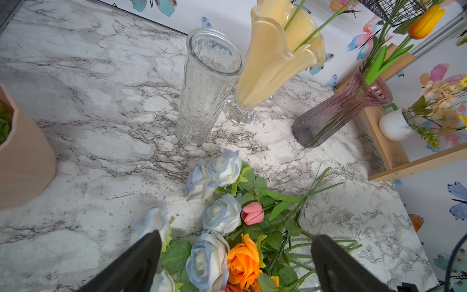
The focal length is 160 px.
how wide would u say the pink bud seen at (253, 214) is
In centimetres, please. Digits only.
4
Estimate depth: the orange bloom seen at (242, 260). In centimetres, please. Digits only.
23
